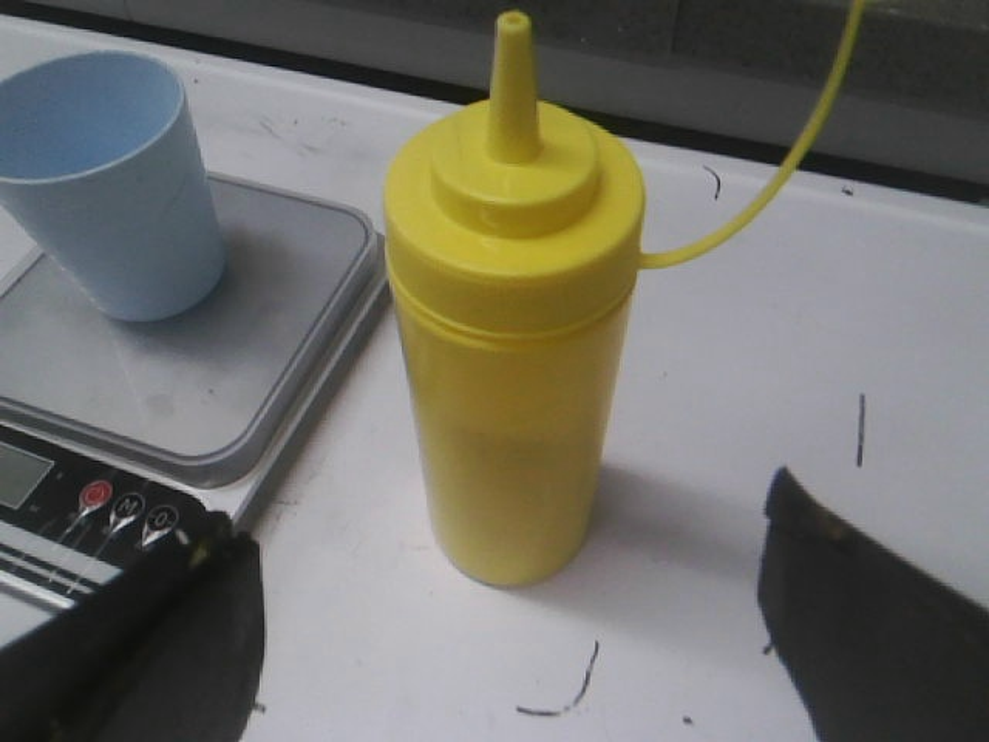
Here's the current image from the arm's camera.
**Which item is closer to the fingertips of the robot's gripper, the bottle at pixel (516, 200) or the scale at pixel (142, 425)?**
bottle

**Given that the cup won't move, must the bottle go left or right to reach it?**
left

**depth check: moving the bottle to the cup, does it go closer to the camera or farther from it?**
farther

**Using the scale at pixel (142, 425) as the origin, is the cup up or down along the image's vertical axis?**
up

